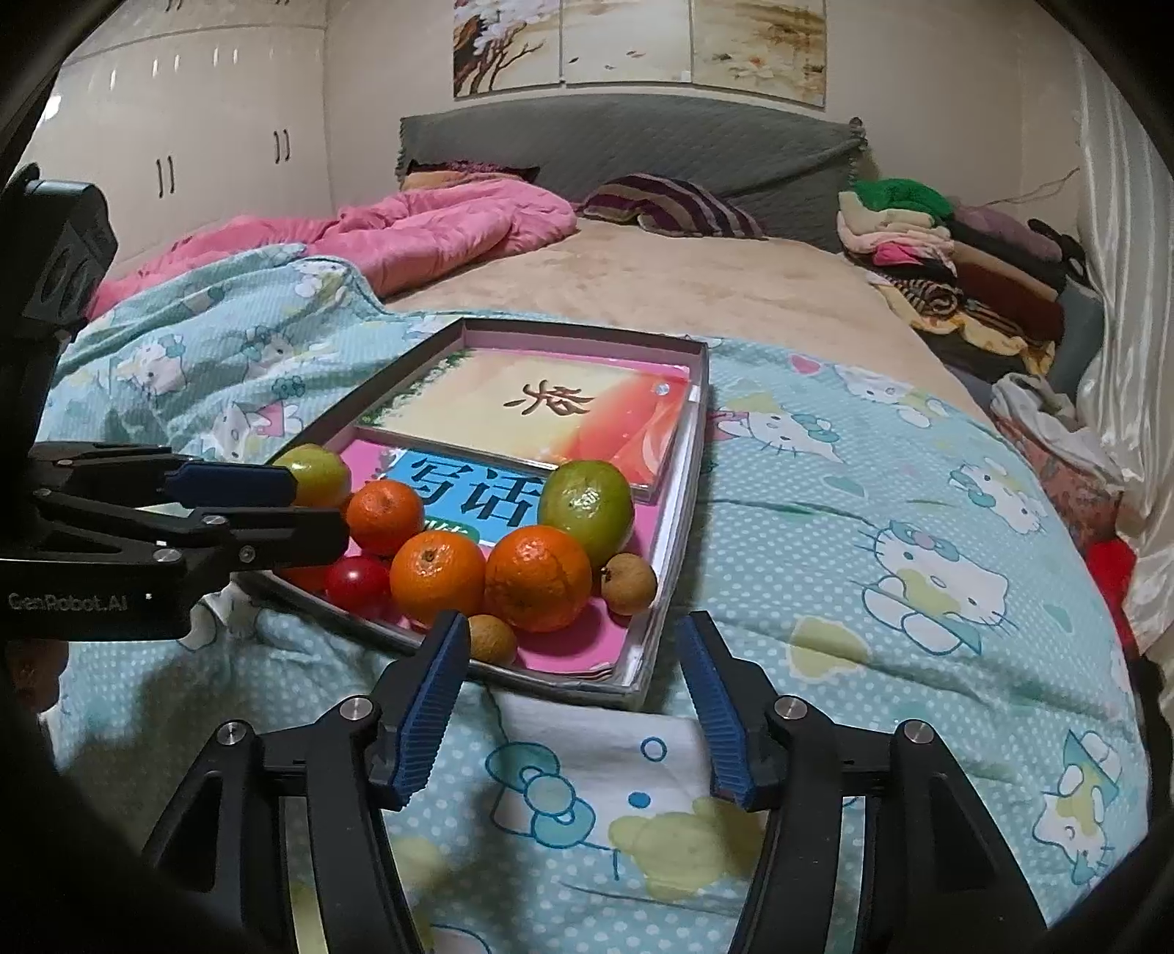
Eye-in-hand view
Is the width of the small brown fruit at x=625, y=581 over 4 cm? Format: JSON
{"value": false}

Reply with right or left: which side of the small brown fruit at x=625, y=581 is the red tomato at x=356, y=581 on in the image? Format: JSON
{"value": "left"}

